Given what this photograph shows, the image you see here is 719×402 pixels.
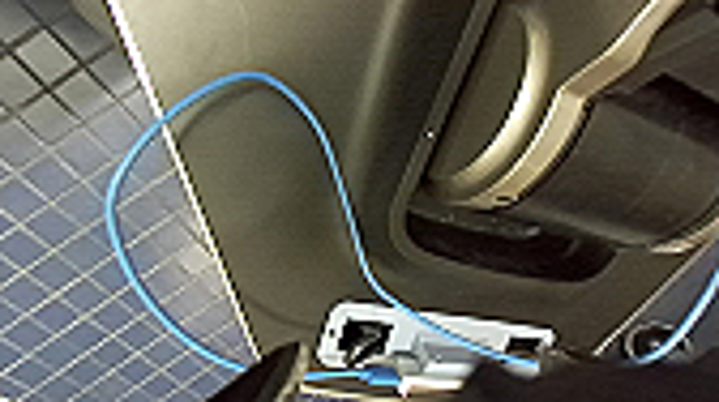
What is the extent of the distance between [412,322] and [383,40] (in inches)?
7.98

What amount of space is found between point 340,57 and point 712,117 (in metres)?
0.207

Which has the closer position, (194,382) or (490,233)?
(490,233)

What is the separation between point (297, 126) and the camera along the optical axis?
22.8cm

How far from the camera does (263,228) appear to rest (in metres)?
0.243

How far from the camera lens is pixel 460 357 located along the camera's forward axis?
0.297 metres

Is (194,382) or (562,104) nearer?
(562,104)

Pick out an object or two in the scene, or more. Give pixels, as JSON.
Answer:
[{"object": "blue cable", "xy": [130, 151]}]

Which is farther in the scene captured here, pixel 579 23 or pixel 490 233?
pixel 490 233

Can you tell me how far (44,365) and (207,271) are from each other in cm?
30.7

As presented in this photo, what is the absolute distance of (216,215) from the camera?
232 millimetres

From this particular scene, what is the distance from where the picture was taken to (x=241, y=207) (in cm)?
23.5

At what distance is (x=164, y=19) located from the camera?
0.634ft

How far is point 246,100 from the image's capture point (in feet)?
0.705

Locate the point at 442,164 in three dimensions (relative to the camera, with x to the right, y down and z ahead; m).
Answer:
(0.051, -0.027, 0.220)

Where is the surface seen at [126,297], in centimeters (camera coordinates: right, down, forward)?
(-36.2, 13.6, 60.3)

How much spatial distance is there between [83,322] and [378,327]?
0.555 m

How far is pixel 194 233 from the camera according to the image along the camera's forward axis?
582 millimetres
